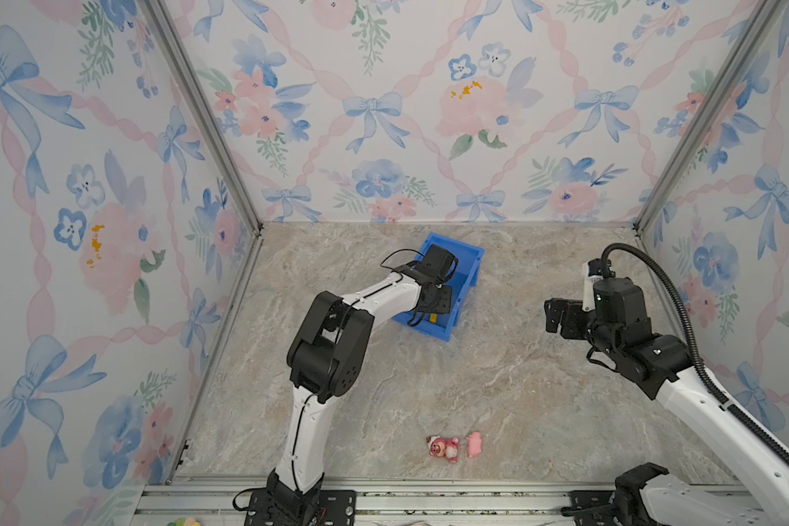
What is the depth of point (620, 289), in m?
0.589
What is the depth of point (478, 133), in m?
1.033
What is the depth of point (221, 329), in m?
1.059
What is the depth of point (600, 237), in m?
1.197
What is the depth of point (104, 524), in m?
0.686
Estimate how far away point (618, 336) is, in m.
0.588
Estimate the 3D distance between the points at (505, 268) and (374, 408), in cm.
51.4
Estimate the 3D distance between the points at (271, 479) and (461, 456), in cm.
36.6
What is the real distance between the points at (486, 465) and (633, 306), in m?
0.448
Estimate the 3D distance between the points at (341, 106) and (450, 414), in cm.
75.5
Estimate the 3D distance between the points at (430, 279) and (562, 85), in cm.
56.5
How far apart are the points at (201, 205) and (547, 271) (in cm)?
91.4
